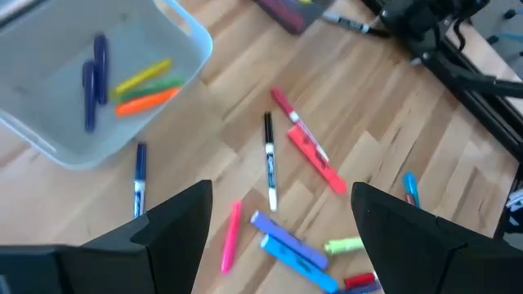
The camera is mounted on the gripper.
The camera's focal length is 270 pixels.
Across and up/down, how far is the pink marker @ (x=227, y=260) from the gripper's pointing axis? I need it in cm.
It's 5.5 centimetres left and 18.2 centimetres down in the gripper's frame.
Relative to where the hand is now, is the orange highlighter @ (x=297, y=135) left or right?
It's right for the orange highlighter @ (x=297, y=135).
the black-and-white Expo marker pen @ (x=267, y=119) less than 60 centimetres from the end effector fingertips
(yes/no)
Yes
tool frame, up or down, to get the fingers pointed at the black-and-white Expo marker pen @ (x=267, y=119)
Go down.
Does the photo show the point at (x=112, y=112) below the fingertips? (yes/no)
No.
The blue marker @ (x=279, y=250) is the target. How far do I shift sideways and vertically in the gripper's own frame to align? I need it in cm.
The sideways and vertical offset from the gripper's axis to the blue marker @ (x=279, y=250) is 0.9 centimetres right and 18.0 centimetres down.
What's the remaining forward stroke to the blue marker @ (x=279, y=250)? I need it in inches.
6.9 inches ahead.
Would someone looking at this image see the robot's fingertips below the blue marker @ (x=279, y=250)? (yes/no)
No.
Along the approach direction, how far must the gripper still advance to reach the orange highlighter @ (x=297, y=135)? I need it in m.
0.265 metres ahead.
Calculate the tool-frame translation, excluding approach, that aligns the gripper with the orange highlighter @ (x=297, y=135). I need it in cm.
Shift 3.7 centimetres right and 5.4 centimetres down.
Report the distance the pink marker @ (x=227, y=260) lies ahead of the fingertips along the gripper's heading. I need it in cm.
Close to 16.1 centimetres.
